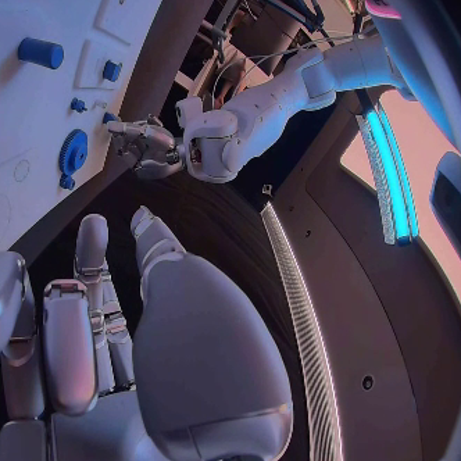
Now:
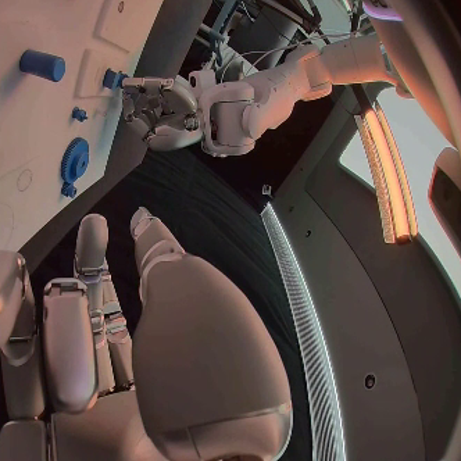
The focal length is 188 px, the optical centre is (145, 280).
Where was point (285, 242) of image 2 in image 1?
[285, 242]
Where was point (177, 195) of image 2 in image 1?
[177, 192]
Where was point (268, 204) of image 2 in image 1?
[268, 204]
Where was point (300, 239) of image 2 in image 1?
[300, 239]
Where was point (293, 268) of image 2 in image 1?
[293, 270]
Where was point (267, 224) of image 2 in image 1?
[267, 223]
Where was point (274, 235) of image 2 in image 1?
[274, 235]
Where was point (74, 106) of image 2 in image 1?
[73, 97]
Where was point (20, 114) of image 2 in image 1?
[17, 102]
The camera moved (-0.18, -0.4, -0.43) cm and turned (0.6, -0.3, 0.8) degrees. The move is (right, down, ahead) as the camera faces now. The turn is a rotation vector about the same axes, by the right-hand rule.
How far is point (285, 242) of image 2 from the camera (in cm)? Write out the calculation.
In image 1: (285, 242)
Lens distortion: too large to triangulate
Depth by eye: about 186.8 cm
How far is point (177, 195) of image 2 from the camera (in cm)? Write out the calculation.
In image 1: (177, 192)
Lens distortion: too large to triangulate
Depth by eye: about 158.9 cm
